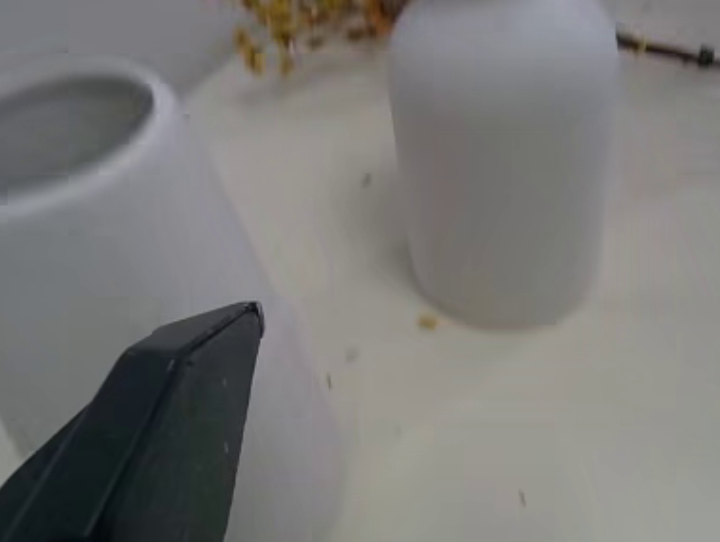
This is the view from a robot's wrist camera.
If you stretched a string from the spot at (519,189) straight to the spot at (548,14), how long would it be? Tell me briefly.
Between the spot at (519,189) and the spot at (548,14), the distance is 5.0 cm.
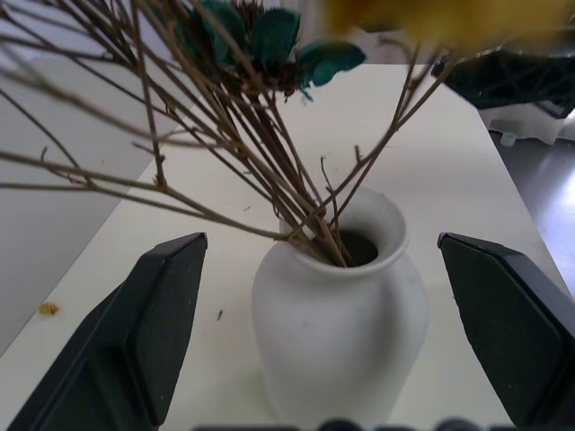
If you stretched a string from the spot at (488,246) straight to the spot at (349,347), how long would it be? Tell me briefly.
Between the spot at (488,246) and the spot at (349,347), the distance is 6.9 cm.
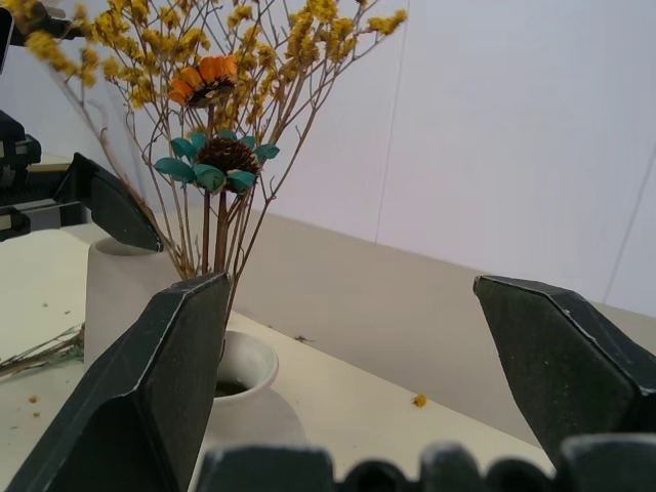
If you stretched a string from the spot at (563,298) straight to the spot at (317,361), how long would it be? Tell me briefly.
Between the spot at (563,298) and the spot at (317,361), the distance is 36.5 cm.
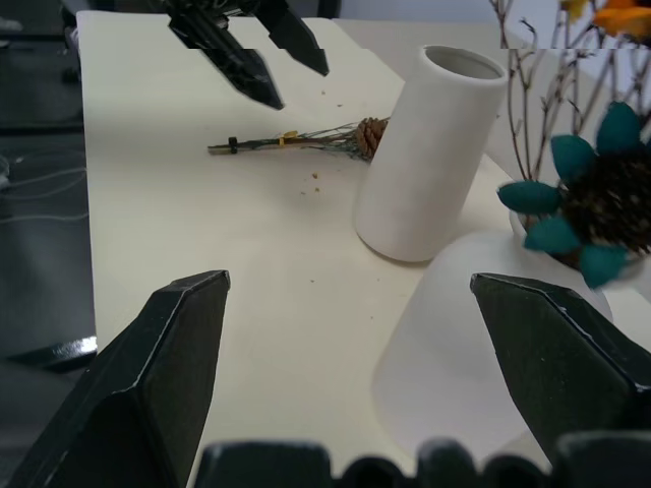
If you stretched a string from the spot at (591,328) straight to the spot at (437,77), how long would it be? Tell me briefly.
Between the spot at (591,328) and the spot at (437,77), the distance is 20.1 cm.
